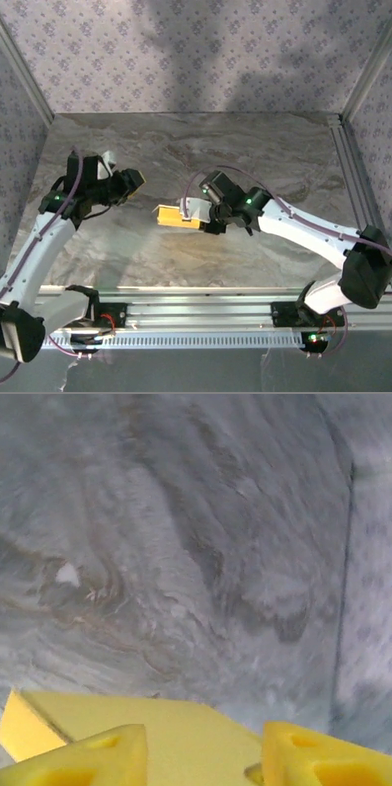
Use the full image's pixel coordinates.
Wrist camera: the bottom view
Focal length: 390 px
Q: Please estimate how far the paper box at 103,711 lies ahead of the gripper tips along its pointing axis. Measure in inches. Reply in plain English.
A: 4.9 in.
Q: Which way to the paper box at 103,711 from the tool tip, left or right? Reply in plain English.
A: Hmm, left.
